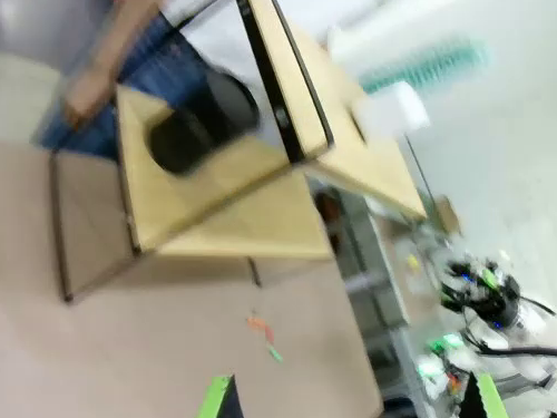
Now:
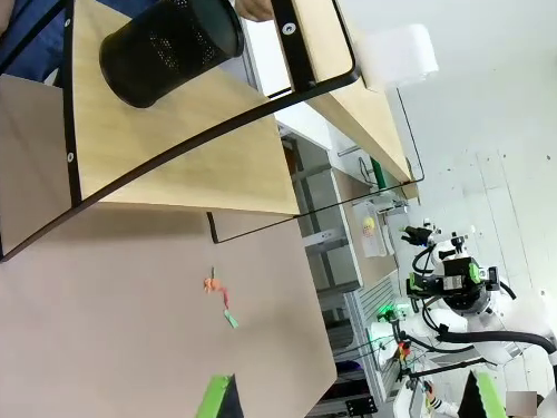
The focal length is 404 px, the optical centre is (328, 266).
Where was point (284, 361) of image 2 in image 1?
[328, 392]
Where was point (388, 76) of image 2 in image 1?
[385, 130]
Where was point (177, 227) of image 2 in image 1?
[223, 274]
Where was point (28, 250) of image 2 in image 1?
[93, 295]
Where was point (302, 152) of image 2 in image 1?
[344, 199]
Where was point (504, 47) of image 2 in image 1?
[527, 73]
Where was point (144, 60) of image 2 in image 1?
[180, 138]
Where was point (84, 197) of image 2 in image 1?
[143, 250]
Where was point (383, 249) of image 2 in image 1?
[429, 286]
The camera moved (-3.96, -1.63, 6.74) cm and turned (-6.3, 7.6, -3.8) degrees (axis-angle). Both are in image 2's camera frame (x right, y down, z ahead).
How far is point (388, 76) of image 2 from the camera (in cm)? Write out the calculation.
Same point in image 1: (385, 130)
Lens distortion: too large to triangulate
Estimated depth: about 34.0 cm
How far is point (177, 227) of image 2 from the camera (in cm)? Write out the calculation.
Same point in image 1: (223, 274)
Lens distortion: too large to triangulate
Estimated depth: about 58.2 cm
